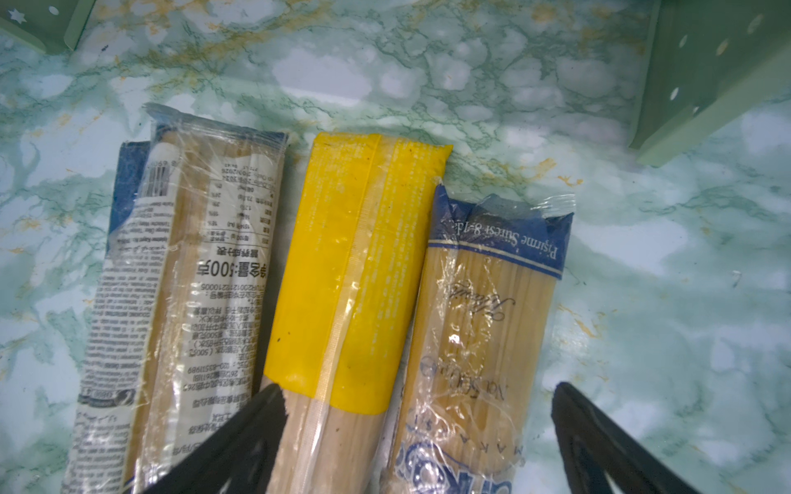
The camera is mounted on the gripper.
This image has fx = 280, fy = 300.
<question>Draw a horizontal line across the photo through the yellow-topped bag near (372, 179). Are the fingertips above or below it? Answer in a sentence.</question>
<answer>In the photo, the fingertips are below the yellow-topped bag near (372, 179).</answer>
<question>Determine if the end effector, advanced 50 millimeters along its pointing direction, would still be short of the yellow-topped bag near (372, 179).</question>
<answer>yep</answer>
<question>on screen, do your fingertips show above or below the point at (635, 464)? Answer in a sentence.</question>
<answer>In the image, the fingertips are above the point at (635, 464).</answer>
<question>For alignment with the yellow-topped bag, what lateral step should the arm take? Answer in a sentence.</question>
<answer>It comes to 24 millimeters left.</answer>
